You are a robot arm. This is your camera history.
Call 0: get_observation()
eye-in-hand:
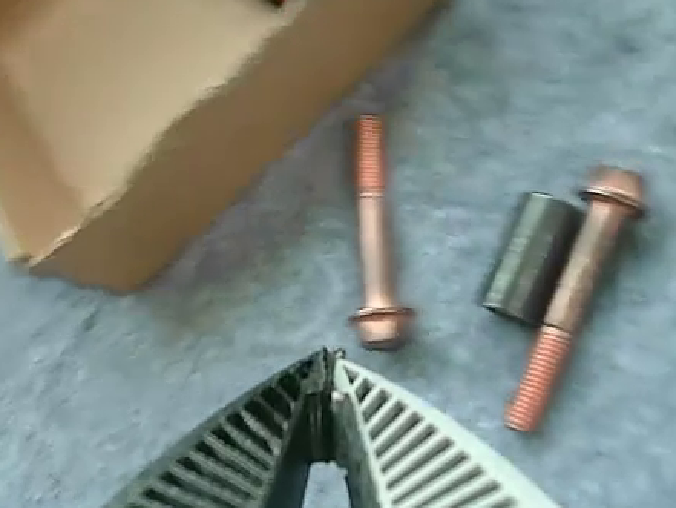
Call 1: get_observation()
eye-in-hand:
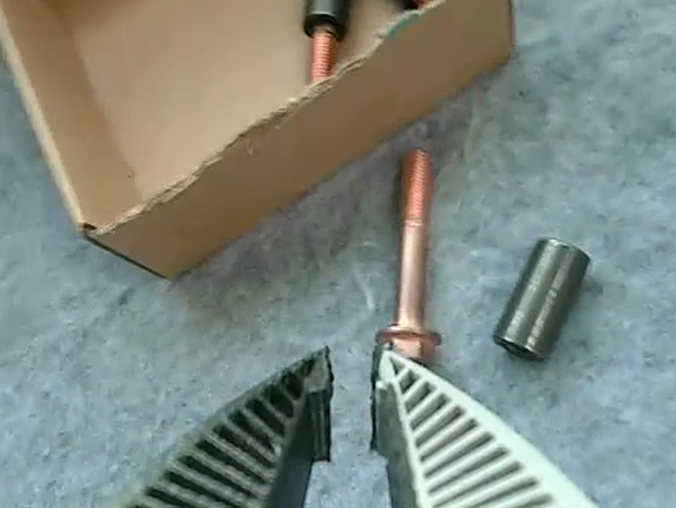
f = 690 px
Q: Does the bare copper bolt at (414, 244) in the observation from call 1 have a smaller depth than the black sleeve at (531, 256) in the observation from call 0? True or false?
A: false
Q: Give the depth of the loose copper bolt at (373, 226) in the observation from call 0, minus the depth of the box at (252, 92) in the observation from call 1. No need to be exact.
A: -6 cm
